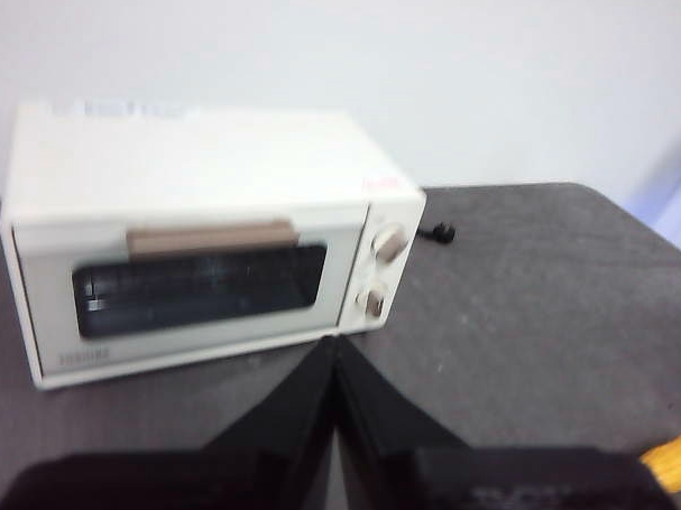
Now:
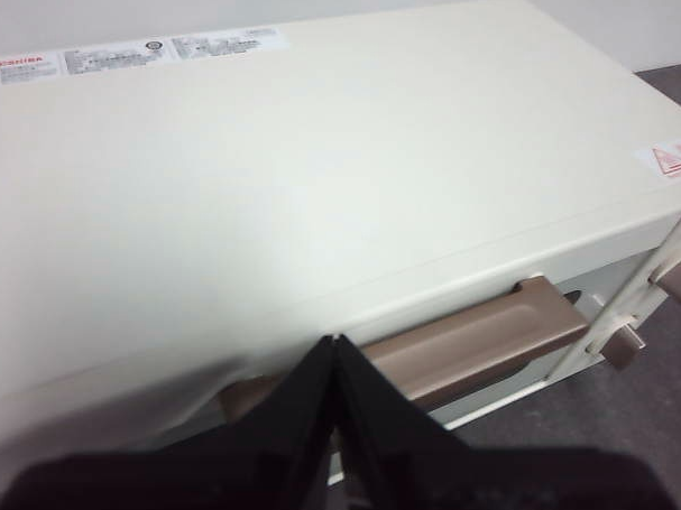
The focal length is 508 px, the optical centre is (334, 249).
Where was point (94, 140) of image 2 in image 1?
[92, 140]
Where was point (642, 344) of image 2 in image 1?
[381, 297]
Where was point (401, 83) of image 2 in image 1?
[255, 140]
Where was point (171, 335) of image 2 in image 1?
[111, 202]
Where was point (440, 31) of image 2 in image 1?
[289, 122]
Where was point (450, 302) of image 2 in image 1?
[238, 216]
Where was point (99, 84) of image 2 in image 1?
[99, 119]
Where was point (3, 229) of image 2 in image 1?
[46, 163]
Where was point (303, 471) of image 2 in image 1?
on the gripper
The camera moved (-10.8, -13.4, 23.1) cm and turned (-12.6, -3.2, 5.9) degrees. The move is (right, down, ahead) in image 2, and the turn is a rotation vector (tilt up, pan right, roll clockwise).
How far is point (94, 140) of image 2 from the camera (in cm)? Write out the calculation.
Same point in image 1: (92, 140)
Lens distortion: small
With the camera's turn undone = (92, 140) rotated by (12.6, 3.2, -5.9) degrees = (95, 46)
Disparity in y = 46 - 140 = -94 px
Pixels from centre = 46 - 249 = -203 px
Depth = (focal length · move down - pixels from centre · move ahead) / disparity = (508 · (-13.4) - (-203) · 23.1) / (-94) = (-6807.2 - (-4689.3)) / (-94) = -2117.9 / (-94) = 22.5 cm
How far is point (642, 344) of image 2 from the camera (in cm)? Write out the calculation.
Same point in image 1: (381, 297)
Lens distortion: small
With the camera's turn undone = (381, 297) rotated by (12.6, 3.2, -5.9) degrees = (409, 178)
Disparity in x = 409 - 642 = -233 px
Pixels from centre = 409 - 334 = 75 px
Depth = (focal length · move right - pixels from centre · move ahead) / disparity = (508 · (-10.8) - 75 · 23.1) / (-233) = (-5486.4 - 1732.5) / (-233) = -7218.9 / (-233) = 31.0 cm
